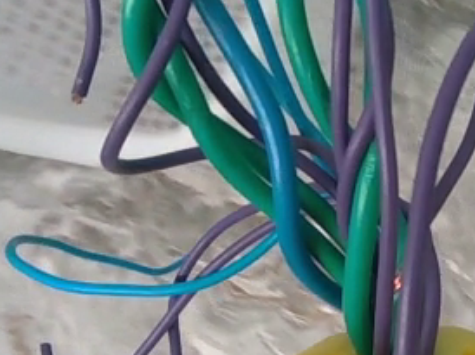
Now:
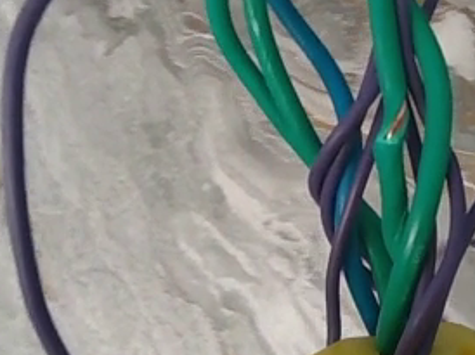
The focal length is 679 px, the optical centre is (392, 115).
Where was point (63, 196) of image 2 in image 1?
out of view
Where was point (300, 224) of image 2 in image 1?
out of view
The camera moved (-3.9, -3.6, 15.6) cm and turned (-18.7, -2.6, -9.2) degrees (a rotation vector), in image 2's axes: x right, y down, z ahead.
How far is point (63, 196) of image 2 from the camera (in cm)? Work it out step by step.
Same point in image 1: out of view, so can't triangulate
Depth by eye ≈ 24.1 cm
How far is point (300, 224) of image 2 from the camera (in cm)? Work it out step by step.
Same point in image 1: out of view, so can't triangulate
Depth by eye ≈ 19.5 cm
